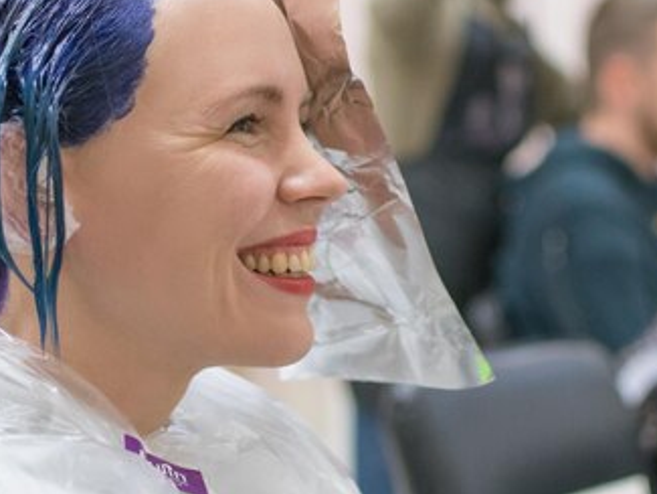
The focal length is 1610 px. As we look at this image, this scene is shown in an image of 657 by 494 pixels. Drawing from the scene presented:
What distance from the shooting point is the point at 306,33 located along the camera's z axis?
1.06 meters

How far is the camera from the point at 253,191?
0.96 meters

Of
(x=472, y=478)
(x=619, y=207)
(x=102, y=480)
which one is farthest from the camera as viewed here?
(x=619, y=207)

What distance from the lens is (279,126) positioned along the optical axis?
39.2 inches

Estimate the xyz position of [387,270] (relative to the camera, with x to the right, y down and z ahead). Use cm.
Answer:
(4, 2, 117)

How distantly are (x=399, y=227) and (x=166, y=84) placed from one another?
0.27m

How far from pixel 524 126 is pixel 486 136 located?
0.13 metres

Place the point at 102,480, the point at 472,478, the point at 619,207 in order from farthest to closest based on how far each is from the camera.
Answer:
1. the point at 619,207
2. the point at 472,478
3. the point at 102,480

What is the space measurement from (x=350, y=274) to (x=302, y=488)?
163 millimetres

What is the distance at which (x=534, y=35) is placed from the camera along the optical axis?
11.8ft

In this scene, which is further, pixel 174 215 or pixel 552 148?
pixel 552 148

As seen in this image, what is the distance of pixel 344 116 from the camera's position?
1119mm

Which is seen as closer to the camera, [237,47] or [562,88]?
[237,47]

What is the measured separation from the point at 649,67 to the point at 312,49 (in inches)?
84.0

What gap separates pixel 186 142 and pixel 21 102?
0.32 ft

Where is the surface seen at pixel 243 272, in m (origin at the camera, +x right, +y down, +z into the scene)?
(-0.05, 0.02, 0.99)

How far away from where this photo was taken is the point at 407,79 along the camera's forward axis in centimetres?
309

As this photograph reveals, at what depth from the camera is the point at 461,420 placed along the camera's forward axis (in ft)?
5.88

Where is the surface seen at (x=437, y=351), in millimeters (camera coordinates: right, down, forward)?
(80, 76, 1183)

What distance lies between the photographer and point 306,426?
1.16 m

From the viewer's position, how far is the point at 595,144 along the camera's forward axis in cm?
301

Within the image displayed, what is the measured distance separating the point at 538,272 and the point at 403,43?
1.73 ft

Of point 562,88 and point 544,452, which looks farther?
point 562,88
